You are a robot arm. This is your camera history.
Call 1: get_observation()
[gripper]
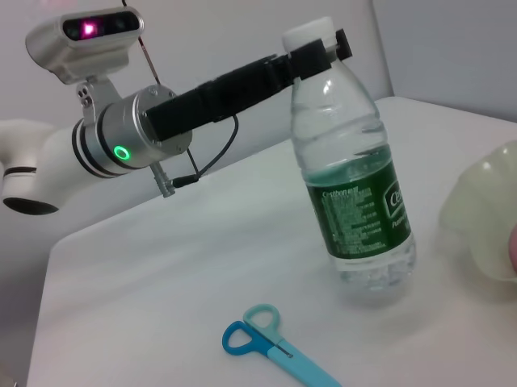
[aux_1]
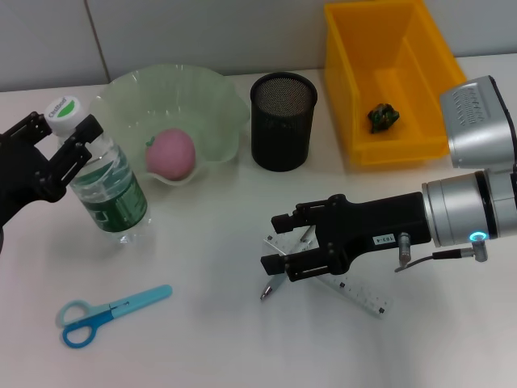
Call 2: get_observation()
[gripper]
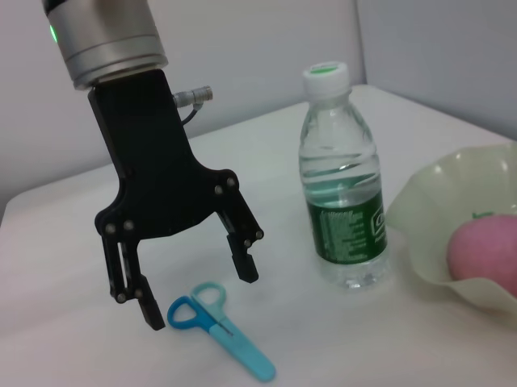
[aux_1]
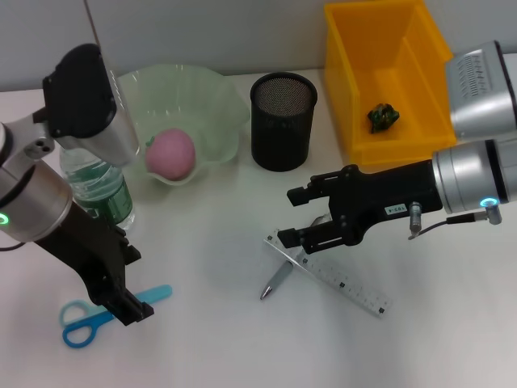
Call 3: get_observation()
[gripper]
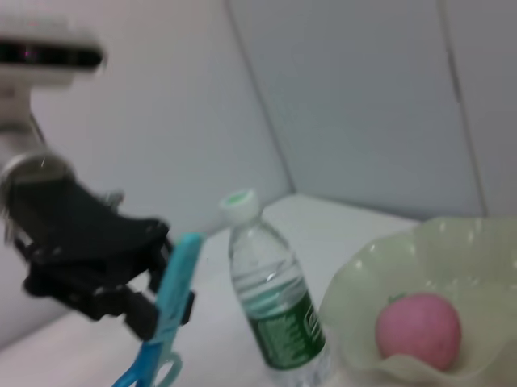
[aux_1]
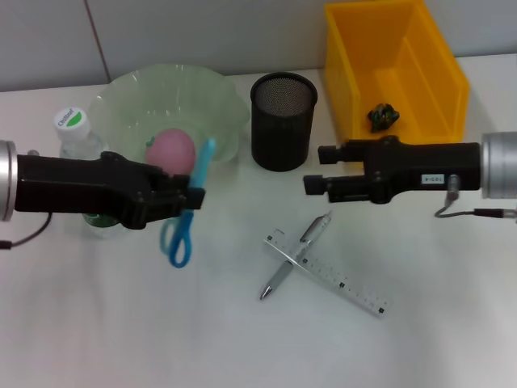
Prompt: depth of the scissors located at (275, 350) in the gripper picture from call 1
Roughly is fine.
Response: 37 cm

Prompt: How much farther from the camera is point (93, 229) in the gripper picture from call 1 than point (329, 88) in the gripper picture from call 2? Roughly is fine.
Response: 40 cm

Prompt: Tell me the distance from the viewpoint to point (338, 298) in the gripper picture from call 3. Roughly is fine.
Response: 45 cm

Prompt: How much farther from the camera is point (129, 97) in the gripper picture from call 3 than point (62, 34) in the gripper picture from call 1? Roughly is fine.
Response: 45 cm

